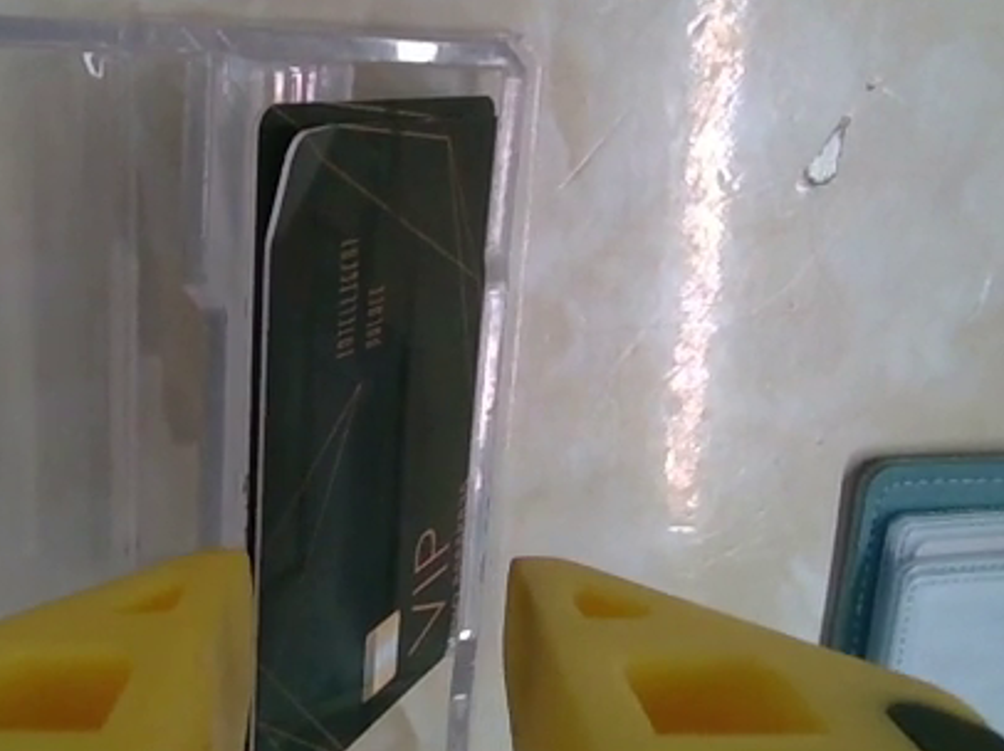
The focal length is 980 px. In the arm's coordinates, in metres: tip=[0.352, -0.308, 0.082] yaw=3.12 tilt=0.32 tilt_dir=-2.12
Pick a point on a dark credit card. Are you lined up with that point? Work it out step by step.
Dark credit card: at (367, 389)
Spot straight below the gripper: (348, 492)
Error right in the image ≈ 0.003 m
Error up in the image ≈ 0.012 m
Image right, in the arm's axes = (cos(yaw), sin(yaw)) = (cos(3.12), sin(3.12)) = (-1.000, 0.022)
Image up, in the arm's axes = (-sin(yaw), cos(yaw)) = (-0.022, -1.000)
Move = error right * image right + error up * image up = 0.003 * (-1.000, 0.022) + 0.012 * (-0.022, -1.000) = (-0.003, -0.012) m
Goal = tip + move = (0.352, -0.308) + (-0.003, -0.012) = (0.349, -0.320) m
Length of the move = sqrt((-0.003)^2 + (-0.012)^2) = 0.012 m
Lined up (within 0.02 m)? 0.012 < 0.02, so yes
